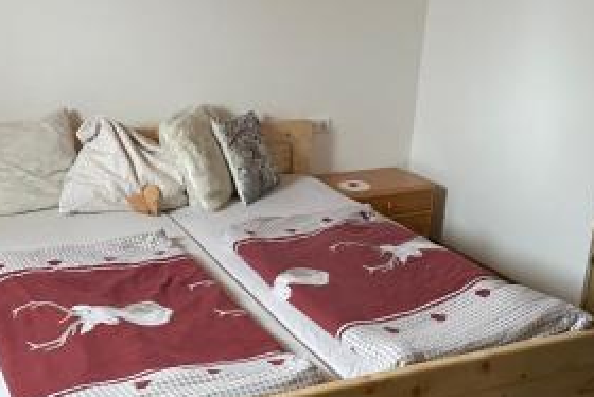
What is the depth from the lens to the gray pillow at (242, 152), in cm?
343.0
